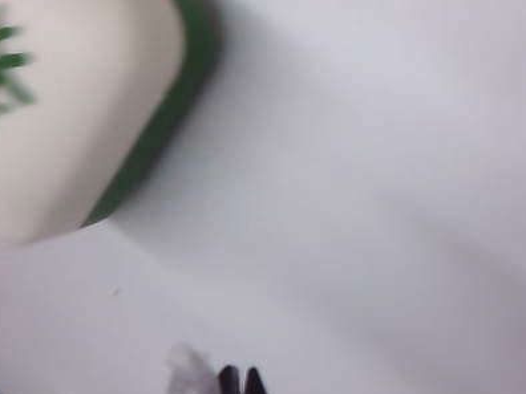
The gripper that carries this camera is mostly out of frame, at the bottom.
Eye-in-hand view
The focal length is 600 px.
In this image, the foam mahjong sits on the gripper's left.
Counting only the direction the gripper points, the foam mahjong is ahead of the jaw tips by 0.096 m.
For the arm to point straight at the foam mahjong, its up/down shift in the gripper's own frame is 0.014 m up.
